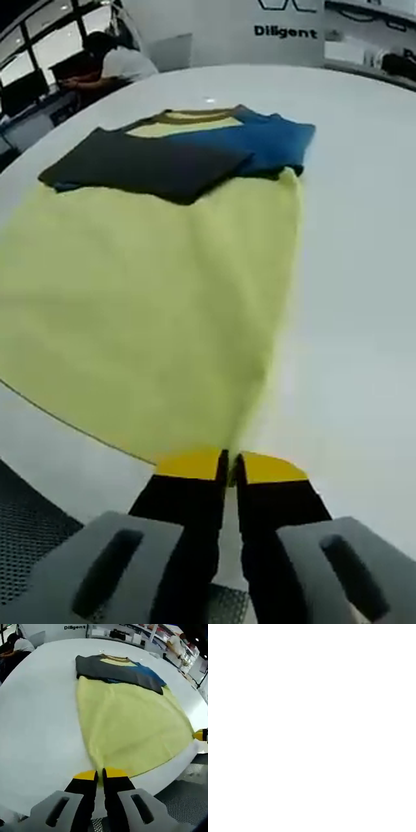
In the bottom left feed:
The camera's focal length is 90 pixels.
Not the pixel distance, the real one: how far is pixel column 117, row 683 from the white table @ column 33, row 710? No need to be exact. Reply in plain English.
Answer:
It comes to 207 millimetres.
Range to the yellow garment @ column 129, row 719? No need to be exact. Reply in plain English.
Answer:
Close to 169 millimetres.
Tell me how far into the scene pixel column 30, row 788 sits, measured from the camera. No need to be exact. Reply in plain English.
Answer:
Estimated at 82 millimetres.
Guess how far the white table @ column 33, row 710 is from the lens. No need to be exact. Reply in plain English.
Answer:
The camera is 141 millimetres from the white table @ column 33, row 710.
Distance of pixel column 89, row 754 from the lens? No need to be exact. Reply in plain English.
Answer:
Approximately 129 millimetres.
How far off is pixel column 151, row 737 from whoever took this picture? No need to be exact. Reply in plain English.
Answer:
Roughly 162 millimetres.
